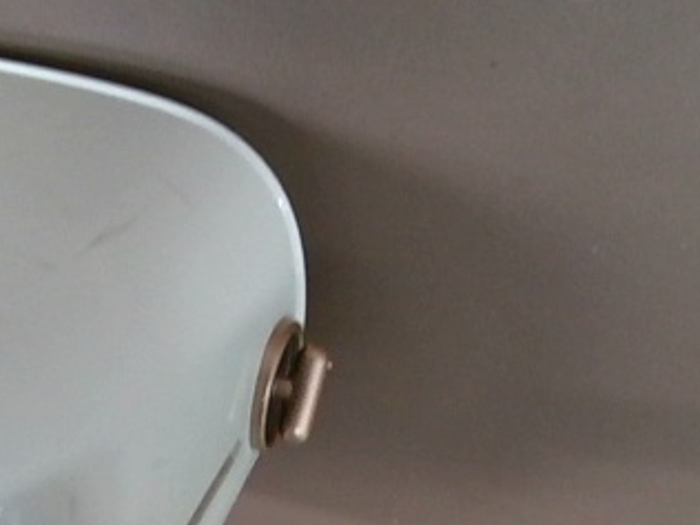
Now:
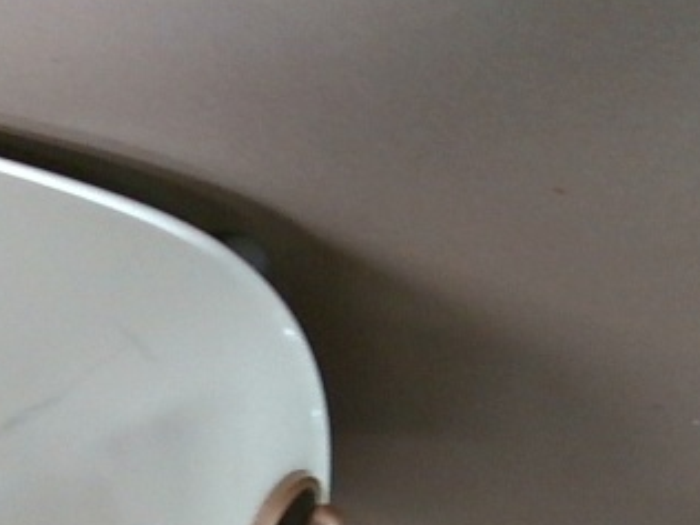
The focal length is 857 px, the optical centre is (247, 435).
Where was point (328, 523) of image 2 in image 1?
[318, 358]
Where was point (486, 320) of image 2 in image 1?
[433, 180]
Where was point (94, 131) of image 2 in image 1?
[82, 38]
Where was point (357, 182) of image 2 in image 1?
[328, 69]
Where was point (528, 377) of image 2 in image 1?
[466, 226]
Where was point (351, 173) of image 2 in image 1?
[323, 61]
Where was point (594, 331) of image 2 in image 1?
[519, 179]
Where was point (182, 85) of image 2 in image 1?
out of view
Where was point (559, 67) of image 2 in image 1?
out of view
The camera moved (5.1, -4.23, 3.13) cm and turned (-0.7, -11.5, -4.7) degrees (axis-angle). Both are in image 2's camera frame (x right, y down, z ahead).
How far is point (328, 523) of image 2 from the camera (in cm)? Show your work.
Match in image 1: (318, 358)
Lens distortion: small
Corrected for the turn = (318, 358) rotated by (0.7, 11.5, 4.7) degrees = (503, 358)
Shift in x = 503 − 328 = 175 px
Pixels from centre = 503 − 247 = 256 px
Depth = (focal length × move right − pixels from centre × move ahead) / shift = (857 × 5.1 − 256 × 3.13) / 175 = (4370.7 − 801.28) / 175 = 3569.42 / 175 = 20.4 cm
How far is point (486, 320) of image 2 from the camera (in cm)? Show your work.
Match in image 1: (433, 180)
Lens distortion: small
Corrected for the turn = (433, 180) rotated by (0.7, 11.5, 4.7) degrees = (648, 175)
Shift in x = 648 − 486 = 162 px
Pixels from centre = 648 − 247 = 401 px
Depth = (focal length × move right − pixels from centre × move ahead) / shift = (857 × 5.1 − 401 × 3.13) / 162 = (4370.7 − 1255.13) / 162 = 3115.57 / 162 = 19.2 cm
